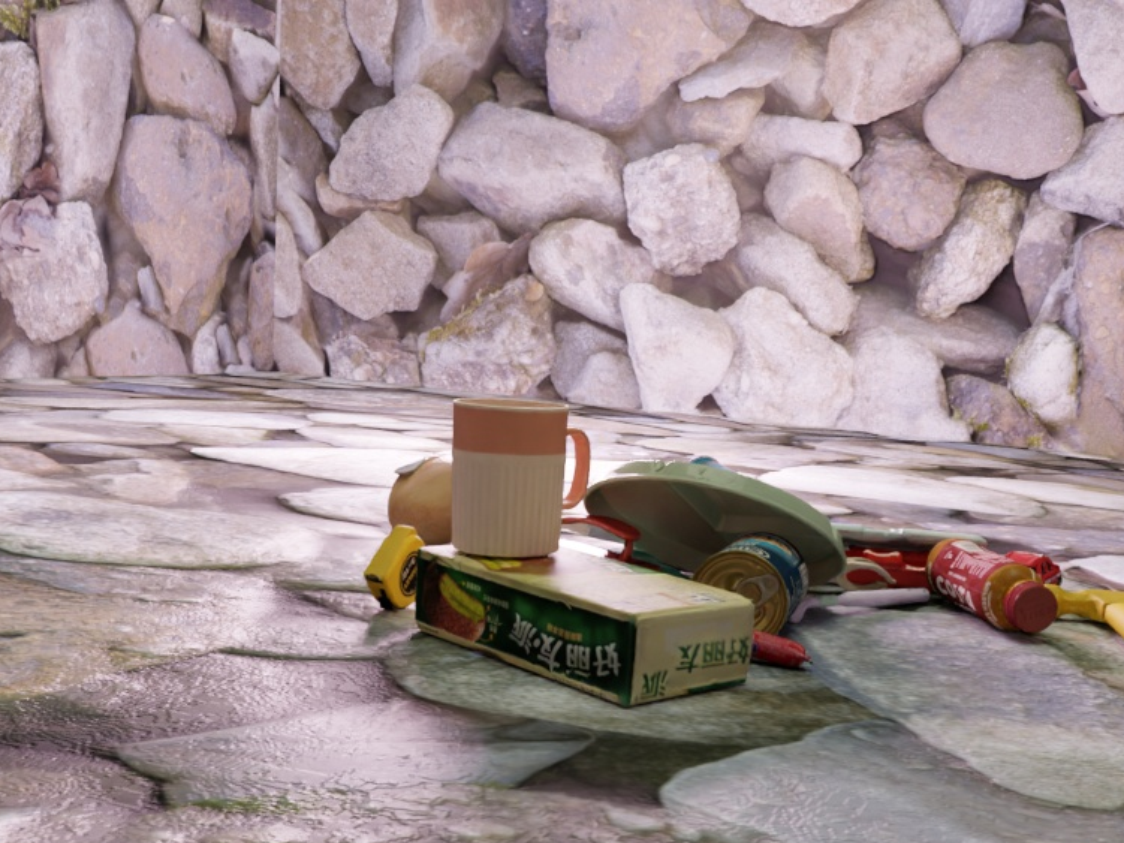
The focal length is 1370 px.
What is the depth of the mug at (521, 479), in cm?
99.8
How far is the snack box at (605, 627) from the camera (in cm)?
95.6
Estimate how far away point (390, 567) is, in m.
1.050
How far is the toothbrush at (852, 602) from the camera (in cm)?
117.8
